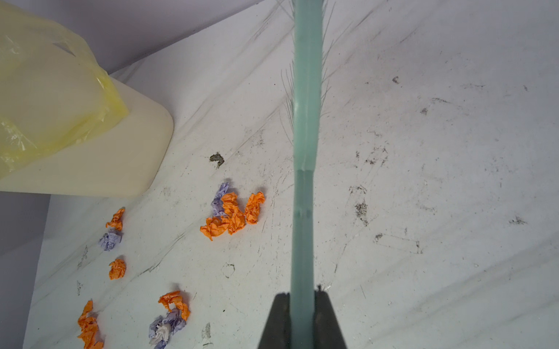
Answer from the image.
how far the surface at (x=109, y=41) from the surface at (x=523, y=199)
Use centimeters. 79.0
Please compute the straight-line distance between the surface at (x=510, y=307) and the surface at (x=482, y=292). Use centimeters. 2.3
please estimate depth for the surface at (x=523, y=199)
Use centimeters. 23.3
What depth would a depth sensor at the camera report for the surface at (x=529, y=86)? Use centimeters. 24.4
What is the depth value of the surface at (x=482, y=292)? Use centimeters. 23.7
